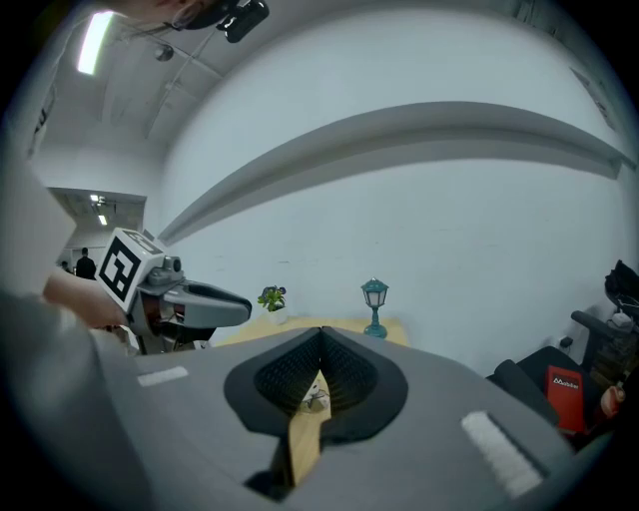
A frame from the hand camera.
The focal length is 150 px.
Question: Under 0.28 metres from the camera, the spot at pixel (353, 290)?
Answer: nope

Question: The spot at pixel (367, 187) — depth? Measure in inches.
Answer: 21.8 inches

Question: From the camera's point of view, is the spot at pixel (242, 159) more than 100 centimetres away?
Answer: nope

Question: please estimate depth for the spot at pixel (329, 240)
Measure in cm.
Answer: 63.2 centimetres

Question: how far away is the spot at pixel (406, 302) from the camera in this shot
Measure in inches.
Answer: 20.6 inches

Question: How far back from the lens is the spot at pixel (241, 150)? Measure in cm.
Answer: 63.4 centimetres

